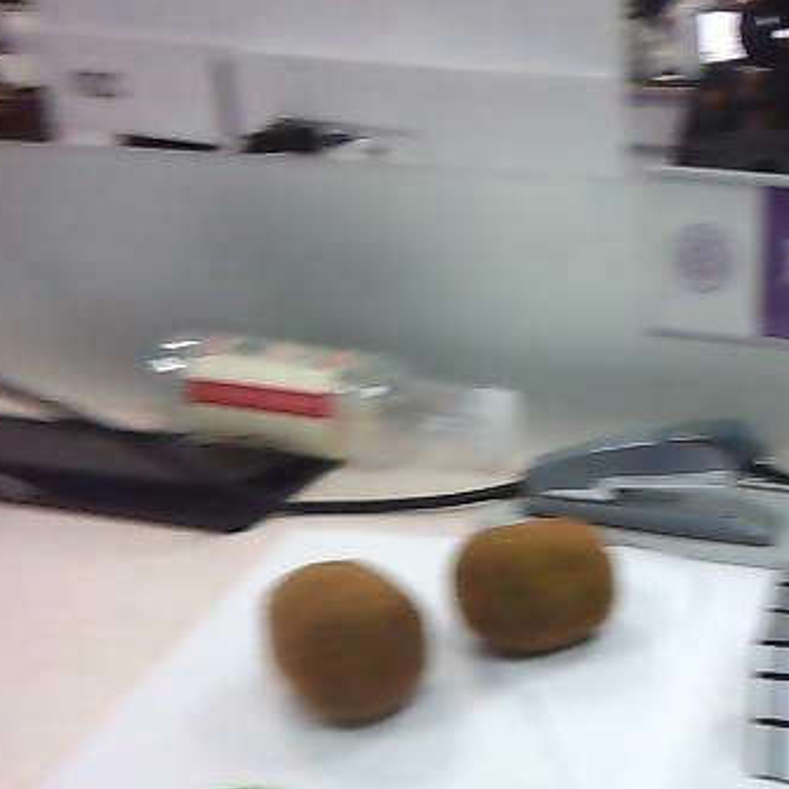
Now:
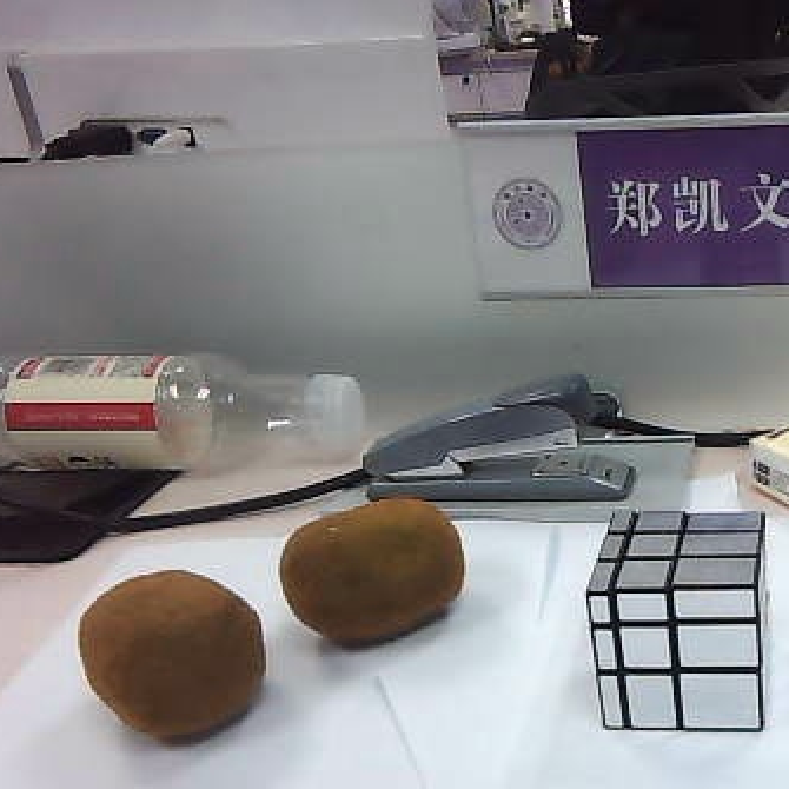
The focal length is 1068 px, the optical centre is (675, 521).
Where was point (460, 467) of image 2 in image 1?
[614, 494]
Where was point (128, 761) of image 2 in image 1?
[296, 737]
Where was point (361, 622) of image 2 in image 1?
[519, 635]
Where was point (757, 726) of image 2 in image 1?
out of view
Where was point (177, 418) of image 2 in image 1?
[350, 411]
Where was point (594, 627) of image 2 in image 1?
[755, 675]
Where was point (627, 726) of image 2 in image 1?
[779, 777]
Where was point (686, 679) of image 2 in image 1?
out of view
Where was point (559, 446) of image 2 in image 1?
[713, 486]
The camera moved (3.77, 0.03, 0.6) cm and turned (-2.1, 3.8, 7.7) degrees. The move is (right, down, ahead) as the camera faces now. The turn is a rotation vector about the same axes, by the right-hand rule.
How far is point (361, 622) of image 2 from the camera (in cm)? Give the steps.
Match in image 1: (519, 635)
Lens distortion: small
Without the rotation = (519, 635) rotated by (2.1, -3.8, -7.7) degrees = (461, 622)
Shift in x = 461 - 361 = 100 px
Pixels from centre = 461 - 675 = -214 px
Depth = (focal length * move right - pixels from centre * move ahead) / shift = (1068 * 3.77 - (-214) * 0.6) / 100 = (4026.36 - (-128.4)) / 100 = 4154.76 / 100 = 41.5 cm
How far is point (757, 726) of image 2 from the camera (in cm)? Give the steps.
Match in image 1: out of view, so can't triangulate
Estimated depth: about 36.9 cm
